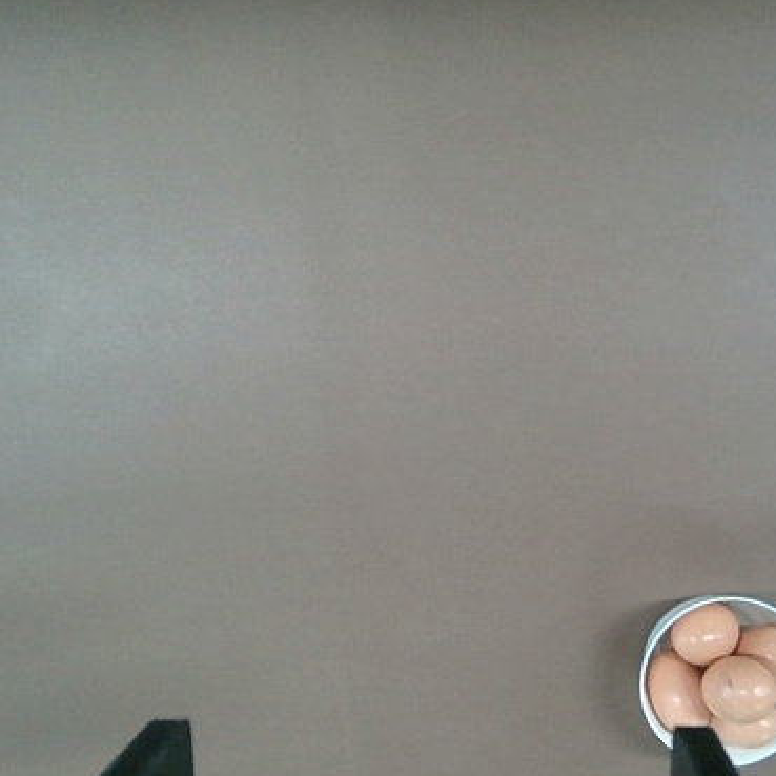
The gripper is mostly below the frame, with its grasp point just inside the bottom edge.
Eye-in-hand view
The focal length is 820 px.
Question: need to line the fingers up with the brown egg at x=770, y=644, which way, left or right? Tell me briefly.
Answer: The brown egg at x=770, y=644 lies to the gripper's right.

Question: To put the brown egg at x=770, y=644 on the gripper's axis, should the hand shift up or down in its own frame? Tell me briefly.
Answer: It's down in the gripper's frame.

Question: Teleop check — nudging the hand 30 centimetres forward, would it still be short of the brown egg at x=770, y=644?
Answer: yep

